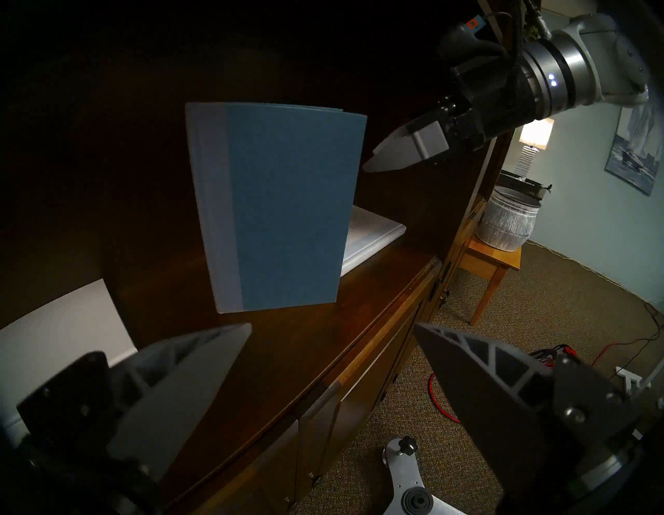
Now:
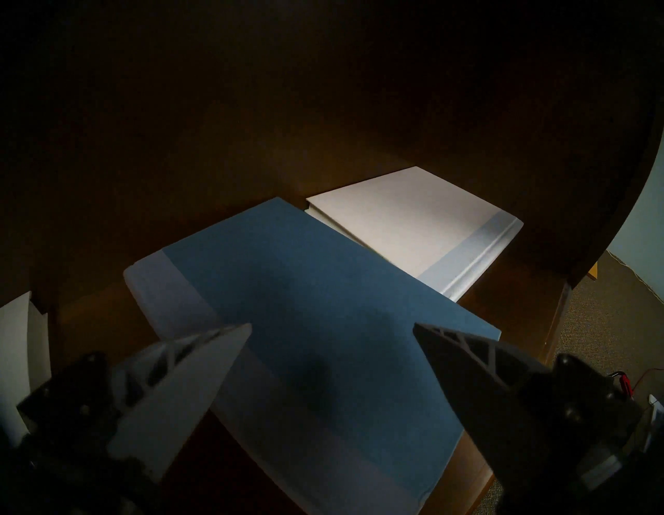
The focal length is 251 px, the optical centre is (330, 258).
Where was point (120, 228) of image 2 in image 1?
[165, 240]
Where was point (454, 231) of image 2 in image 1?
[355, 234]
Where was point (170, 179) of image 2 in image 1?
[192, 214]
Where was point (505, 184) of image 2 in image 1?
[392, 203]
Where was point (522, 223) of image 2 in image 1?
[405, 227]
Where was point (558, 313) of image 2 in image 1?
[424, 274]
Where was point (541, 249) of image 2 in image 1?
[419, 241]
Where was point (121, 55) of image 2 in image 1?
[170, 152]
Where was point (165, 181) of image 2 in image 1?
[190, 215]
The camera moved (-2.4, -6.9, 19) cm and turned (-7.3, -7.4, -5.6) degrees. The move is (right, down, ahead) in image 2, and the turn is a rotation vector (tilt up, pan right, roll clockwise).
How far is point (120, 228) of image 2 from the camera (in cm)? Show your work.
Match in image 1: (165, 240)
Lens distortion: too large to triangulate
Estimated depth ≈ 17.8 cm
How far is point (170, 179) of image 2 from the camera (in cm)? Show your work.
Match in image 1: (192, 214)
Lens distortion: too large to triangulate
Estimated depth ≈ 18.7 cm
